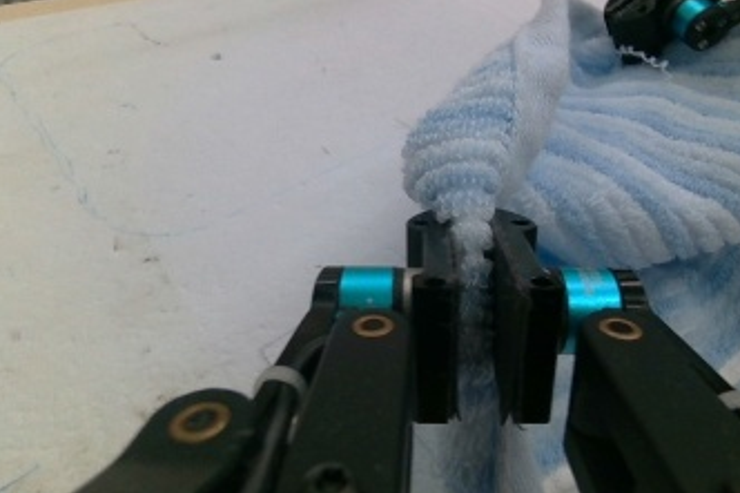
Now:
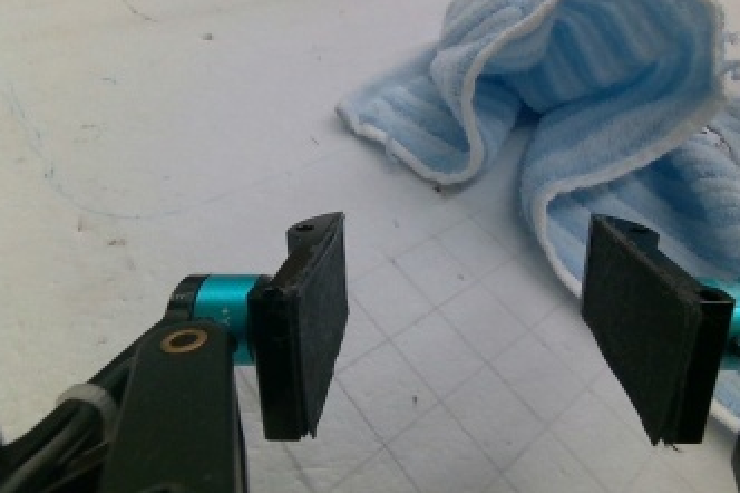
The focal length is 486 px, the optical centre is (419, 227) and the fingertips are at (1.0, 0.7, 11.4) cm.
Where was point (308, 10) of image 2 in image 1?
[310, 22]
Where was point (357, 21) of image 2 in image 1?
[358, 30]
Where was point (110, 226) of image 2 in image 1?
[143, 244]
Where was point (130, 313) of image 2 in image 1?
[169, 323]
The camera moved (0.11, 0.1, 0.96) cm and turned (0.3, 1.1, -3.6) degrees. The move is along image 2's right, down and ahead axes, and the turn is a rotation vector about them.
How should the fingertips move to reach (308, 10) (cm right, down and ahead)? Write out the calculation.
Match in image 1: (310, 22)
Lens distortion: small
Corrected for the turn = (310, 22) rotated by (-0.3, -1.1, 3.6) degrees = (313, 17)
Parallax in y = 17 - 10 = 7 px, too small to triangulate
Depth by eye: about 29.4 cm
Right of the camera: about -6.7 cm
Down from the camera: about -13.3 cm
Offset = (right, down, depth) - fingertips = (-6.7, -13.3, 29.4) - (1.0, 0.7, 11.4) = (-7.7, -14.0, 18.0) cm
Between the fingers? no
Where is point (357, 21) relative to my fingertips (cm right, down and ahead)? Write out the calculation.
Match in image 1: (358, 30)
Lens distortion: small
Corrected for the turn = (358, 30) rotated by (-0.3, -1.1, 3.6) degrees = (361, 29)
Parallax in y = 29 - 21 = 8 px, too small to triangulate
Depth by eye: about 29.6 cm
Right of the camera: about -3.8 cm
Down from the camera: about -12.7 cm
Offset = (right, down, depth) - fingertips = (-3.8, -12.7, 29.6) - (1.0, 0.7, 11.4) = (-4.8, -13.4, 18.2) cm
Between the fingers? no
